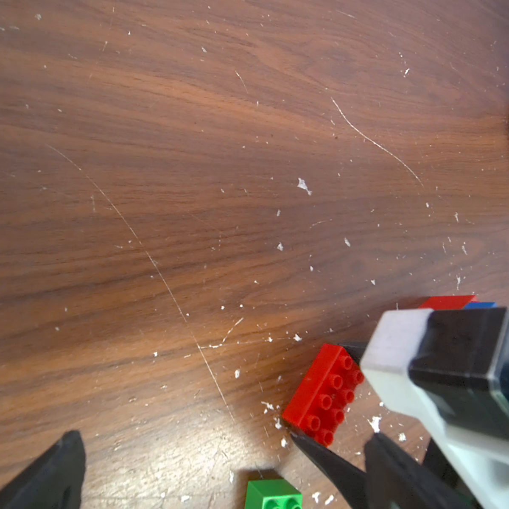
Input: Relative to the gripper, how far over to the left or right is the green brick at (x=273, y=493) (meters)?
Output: 0.033 m to the right
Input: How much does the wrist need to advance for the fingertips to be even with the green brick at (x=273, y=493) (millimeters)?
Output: Approx. 40 mm
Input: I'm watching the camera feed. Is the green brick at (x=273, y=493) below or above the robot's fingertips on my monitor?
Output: Below
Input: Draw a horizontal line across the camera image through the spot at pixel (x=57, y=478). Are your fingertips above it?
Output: Yes
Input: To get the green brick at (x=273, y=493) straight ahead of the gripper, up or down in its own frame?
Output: Down
